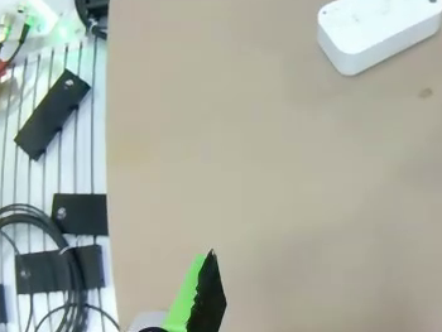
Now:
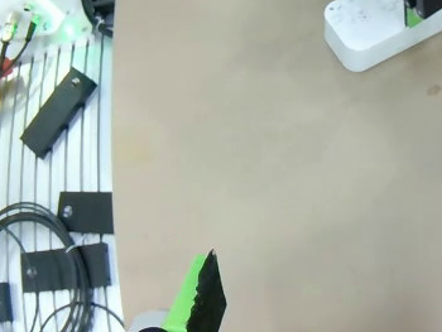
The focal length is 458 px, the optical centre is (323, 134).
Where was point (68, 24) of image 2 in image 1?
[62, 26]
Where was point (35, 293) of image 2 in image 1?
[30, 295]
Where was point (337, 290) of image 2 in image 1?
[331, 291]
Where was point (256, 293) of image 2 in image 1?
[251, 294]
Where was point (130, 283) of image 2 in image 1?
[125, 284]
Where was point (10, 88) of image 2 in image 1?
[4, 90]
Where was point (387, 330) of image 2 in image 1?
[380, 329]
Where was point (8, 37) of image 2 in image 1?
[1, 38]
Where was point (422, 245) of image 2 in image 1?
[415, 246]
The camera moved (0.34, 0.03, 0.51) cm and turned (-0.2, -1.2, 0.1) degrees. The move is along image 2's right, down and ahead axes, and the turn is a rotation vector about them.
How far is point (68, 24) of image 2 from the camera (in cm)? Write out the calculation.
Same point in image 1: (62, 26)
Lens distortion: too large to triangulate
Depth by eye ~ 70.2 cm
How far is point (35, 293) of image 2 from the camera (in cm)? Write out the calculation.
Same point in image 1: (30, 295)
Lens distortion: too large to triangulate
Depth by eye ~ 53.9 cm
